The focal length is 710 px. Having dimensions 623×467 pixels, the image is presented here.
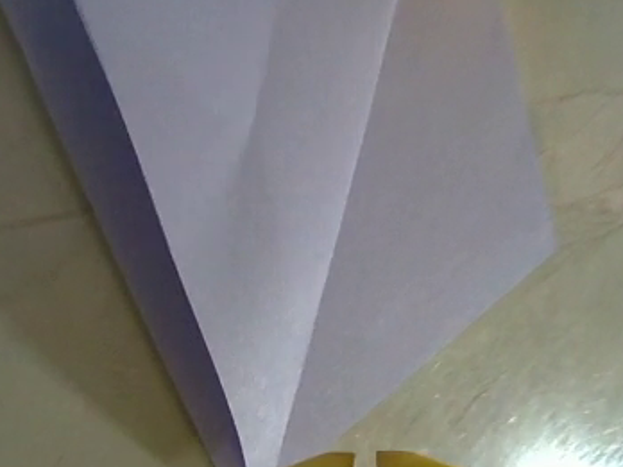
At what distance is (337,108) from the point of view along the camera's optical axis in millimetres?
118

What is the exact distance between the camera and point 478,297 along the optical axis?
14.4 cm

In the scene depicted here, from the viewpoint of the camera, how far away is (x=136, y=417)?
100mm

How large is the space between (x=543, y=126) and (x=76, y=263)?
106 mm

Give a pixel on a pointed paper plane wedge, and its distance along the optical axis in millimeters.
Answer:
(281, 151), 111 millimeters

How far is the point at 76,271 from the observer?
0.09m

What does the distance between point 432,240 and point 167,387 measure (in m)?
0.06

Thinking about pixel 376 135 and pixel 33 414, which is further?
pixel 376 135

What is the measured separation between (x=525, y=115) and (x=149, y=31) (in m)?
0.09

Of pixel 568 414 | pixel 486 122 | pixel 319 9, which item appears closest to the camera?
pixel 319 9

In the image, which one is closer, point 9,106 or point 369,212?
point 9,106

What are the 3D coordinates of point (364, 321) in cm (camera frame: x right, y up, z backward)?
(1.0, -1.5, -12.4)

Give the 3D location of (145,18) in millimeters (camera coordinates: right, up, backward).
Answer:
(-22, 29, -96)

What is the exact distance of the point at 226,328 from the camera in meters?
0.11

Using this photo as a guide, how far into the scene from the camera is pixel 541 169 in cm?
15.5

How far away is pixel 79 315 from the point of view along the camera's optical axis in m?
0.09

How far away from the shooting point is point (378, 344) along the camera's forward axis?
12.7 centimetres
